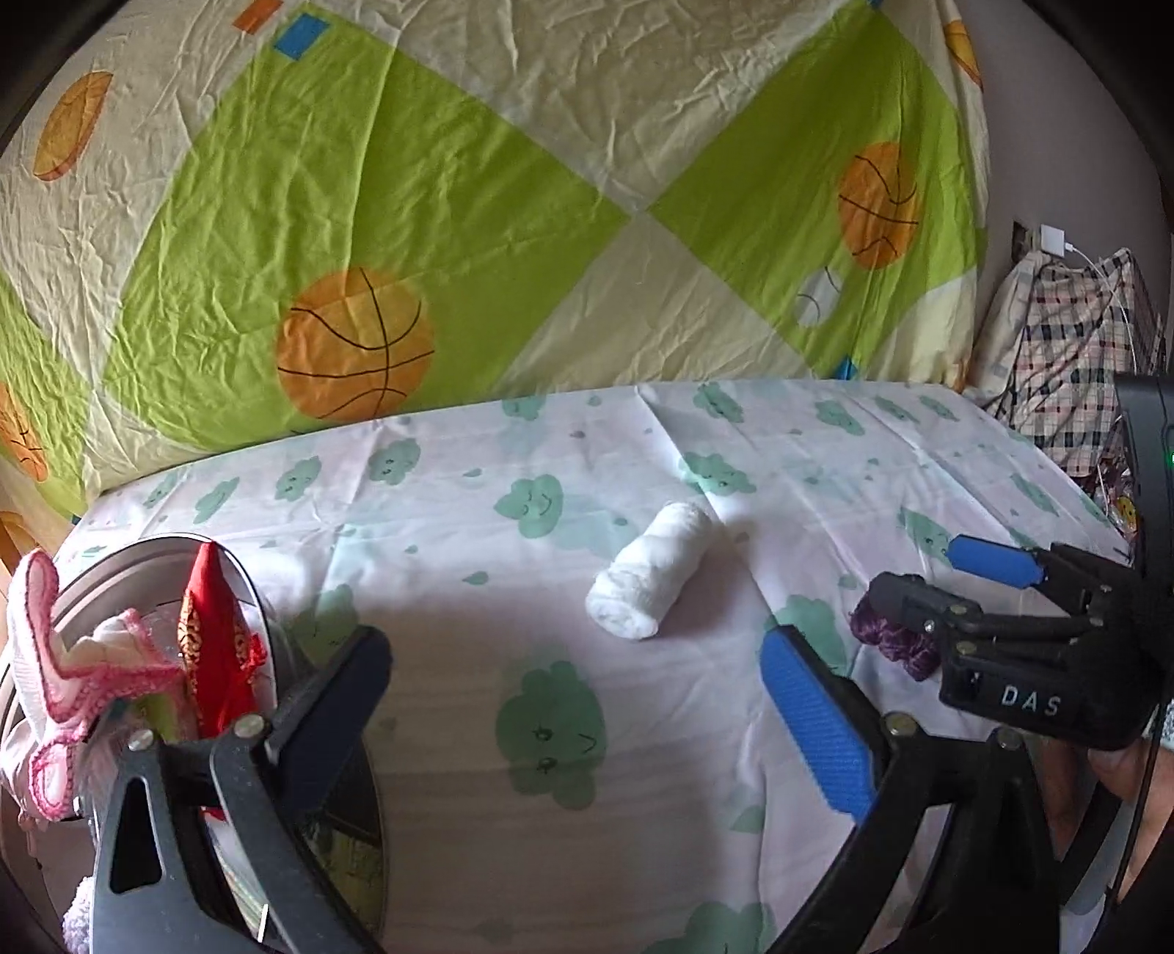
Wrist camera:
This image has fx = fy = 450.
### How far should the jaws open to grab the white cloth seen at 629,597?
3.2 centimeters.

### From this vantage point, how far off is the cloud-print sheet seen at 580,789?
14.2 centimeters.

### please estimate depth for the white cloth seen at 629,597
18.4 centimeters.

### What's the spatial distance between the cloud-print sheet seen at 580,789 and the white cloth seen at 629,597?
8.2 centimeters.

